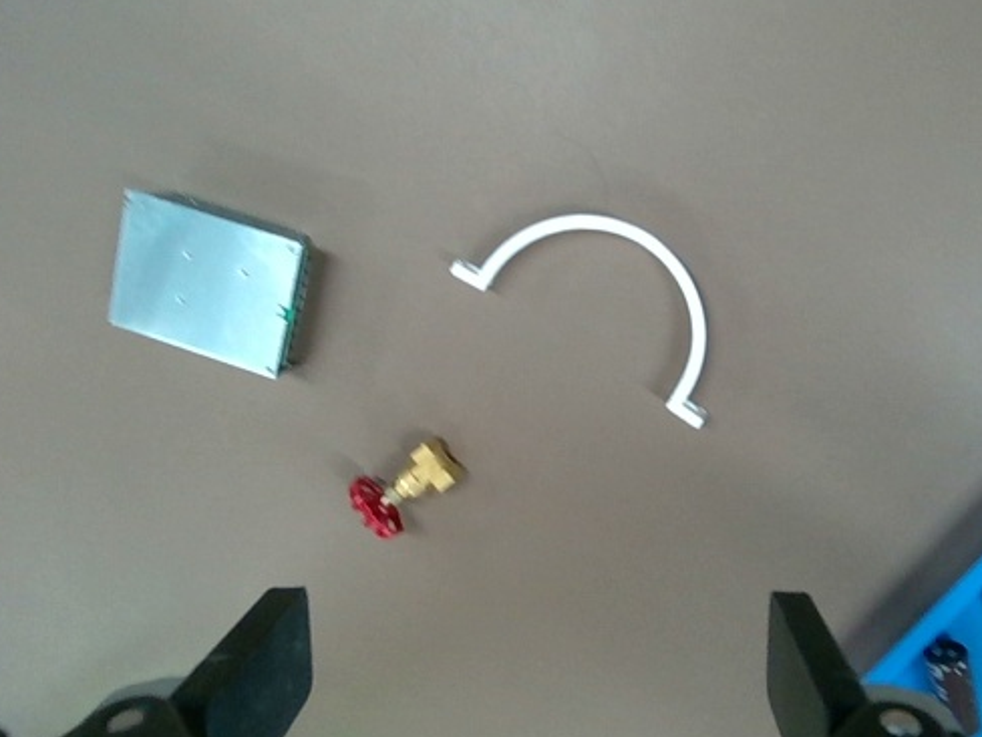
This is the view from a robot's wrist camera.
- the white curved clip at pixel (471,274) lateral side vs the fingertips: left
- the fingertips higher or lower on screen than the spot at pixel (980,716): higher
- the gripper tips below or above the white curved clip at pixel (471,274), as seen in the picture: below
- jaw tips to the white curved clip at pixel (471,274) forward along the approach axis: 36.7 cm
